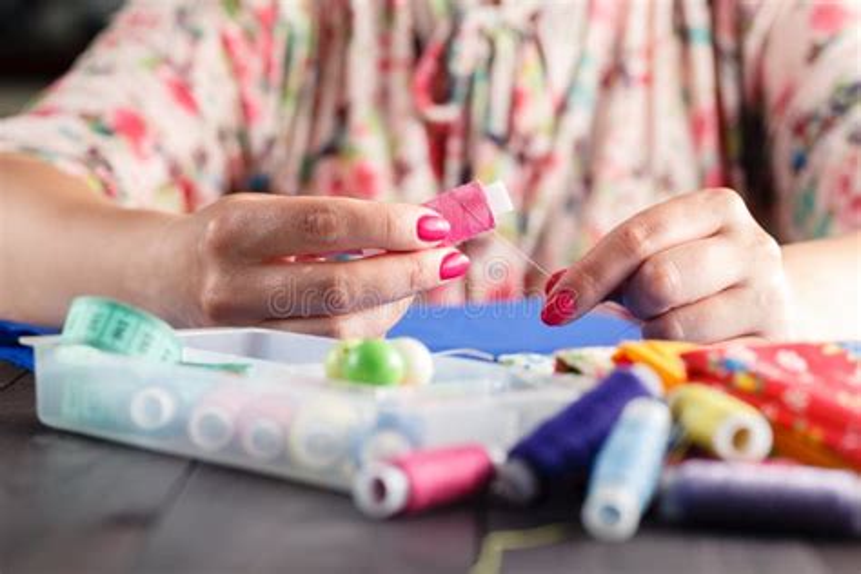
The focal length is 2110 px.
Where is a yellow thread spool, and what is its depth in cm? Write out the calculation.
Position in the image: (722, 422)
Endpoints: (671, 395), (771, 449)
Apparent size = √((771 - 671)² + (449 - 395)²) = 114 px
Actual size ≈ 3.6 cm
Depth = focal length · actual size / apparent size = 2110 · 3.6 / 114 = 66.6 cm
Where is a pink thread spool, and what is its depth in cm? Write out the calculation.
Position in the image: (422, 480)
Endpoints: (353, 496), (498, 458)
Apparent size = √((498 - 353)² + (496 - 458)²) = 150 px
Actual size ≈ 4.6 cm
Depth = focal length · actual size / apparent size = 2110 · 4.6 / 150 = 64.7 cm
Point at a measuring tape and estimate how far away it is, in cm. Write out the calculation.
Position in the image: (120, 329)
Endpoints: (68, 315), (180, 347)
Apparent size = √((180 - 68)² + (347 - 315)²) = 116 px
Actual size ≈ 4.1 cm
Depth = focal length · actual size / apparent size = 2110 · 4.1 / 116 = 74.6 cm
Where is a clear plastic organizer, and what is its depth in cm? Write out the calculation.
Position in the image: (280, 405)
Endpoints: (40, 395), (569, 400)
Apparent size = √((569 - 40)² + (400 - 395)²) = 529 px
Actual size ≈ 17.3 cm
Depth = focal length · actual size / apparent size = 2110 · 17.3 / 529 = 69.0 cm
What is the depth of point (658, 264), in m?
0.875
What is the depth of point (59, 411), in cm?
75.0
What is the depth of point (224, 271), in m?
0.911
